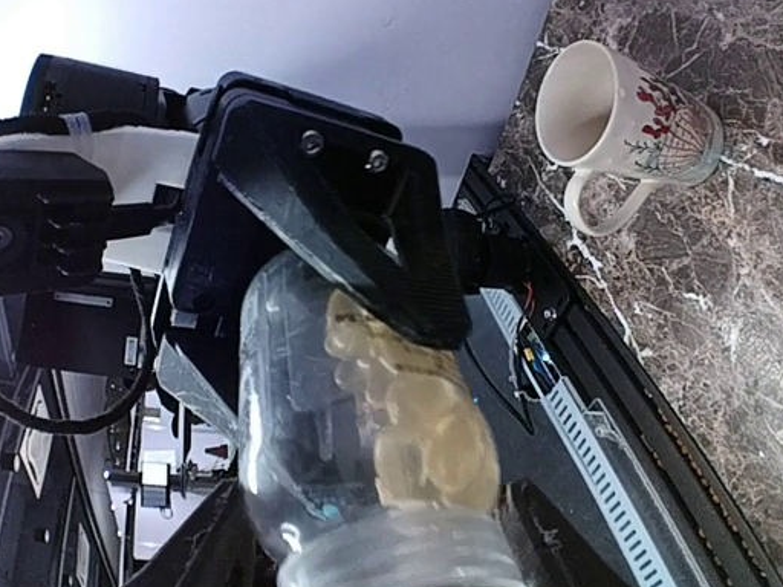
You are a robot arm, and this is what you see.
Find the offset of the bottle at [372, 462] from the fingertip point, expressed in the gripper frame. (Unit: millimeters) -> Left by 0 mm, up by 23 mm and back by 8 mm
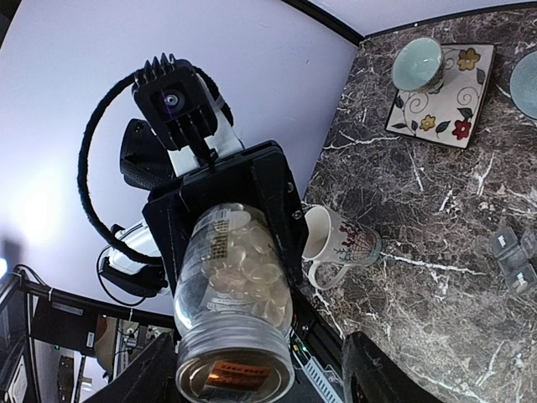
Find the offset of the jar at [232, 301] from the fingertip point, expressed in the gripper frame. (Unit: millimeters) -> Left by 10 mm, up by 16 mm and forward by 7 mm
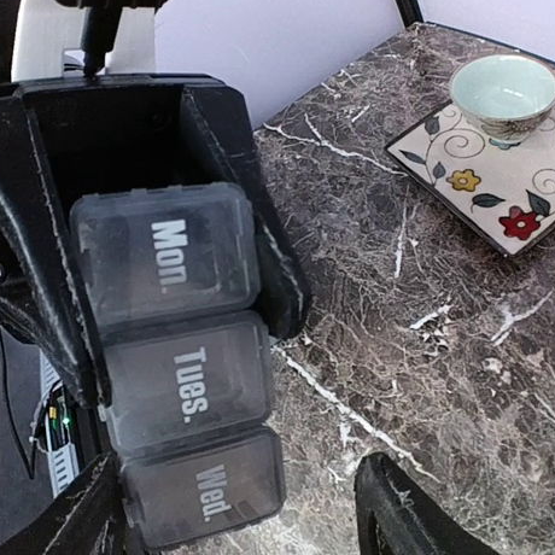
Find the offset of the floral tile at [512, 192] from the fingertip point, expressed in the gripper frame. (Unit: millimeters) -> Right by 260 mm, up by 7 mm and forward by 271 mm
